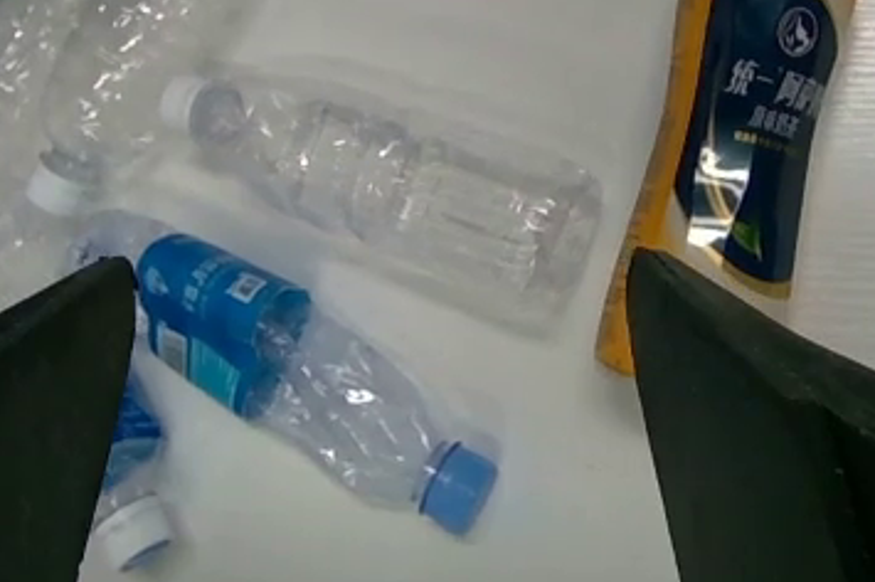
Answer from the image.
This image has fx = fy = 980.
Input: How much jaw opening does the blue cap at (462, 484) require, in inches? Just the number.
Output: 0.9
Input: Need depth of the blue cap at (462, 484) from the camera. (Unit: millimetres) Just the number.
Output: 388
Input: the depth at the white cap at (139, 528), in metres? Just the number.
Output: 0.441
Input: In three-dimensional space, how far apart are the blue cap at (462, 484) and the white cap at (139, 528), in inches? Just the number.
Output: 6.2
